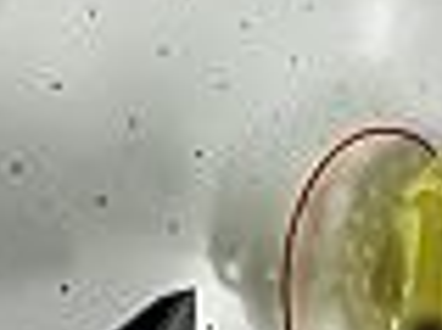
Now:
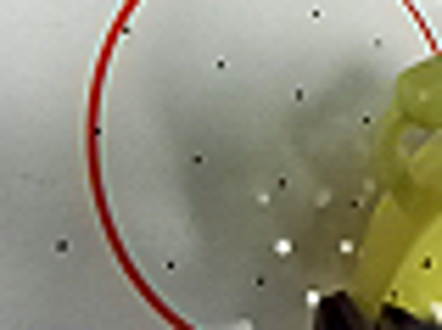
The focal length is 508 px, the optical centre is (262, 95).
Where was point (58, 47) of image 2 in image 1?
[276, 214]
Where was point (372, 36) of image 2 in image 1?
hidden
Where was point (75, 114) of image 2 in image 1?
[281, 258]
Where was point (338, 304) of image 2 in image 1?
on the gripper
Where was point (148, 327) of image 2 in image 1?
out of view
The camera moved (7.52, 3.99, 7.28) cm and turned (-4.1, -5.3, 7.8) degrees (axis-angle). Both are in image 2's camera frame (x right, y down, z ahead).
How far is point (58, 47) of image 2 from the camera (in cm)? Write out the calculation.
Match in image 1: (276, 214)
Lens distortion: small
Without the rotation = (276, 214) rotated by (4.1, 5.3, -7.8) degrees = (336, 171)
Disparity in x = 336 - 58 = 278 px
Pixels from centre = 336 - 262 = 74 px
Depth = (focal length * move right - pixels from centre * move ahead) / disparity = (508 * 7.52 - 74 * 7.28) / 278 = (3820.16 - 538.72) / 278 = 3281.44 / 278 = 11.8 cm
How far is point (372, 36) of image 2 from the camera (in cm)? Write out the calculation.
Match in image 1: hidden, so can't triangulate
Depth by eye: about 16.7 cm
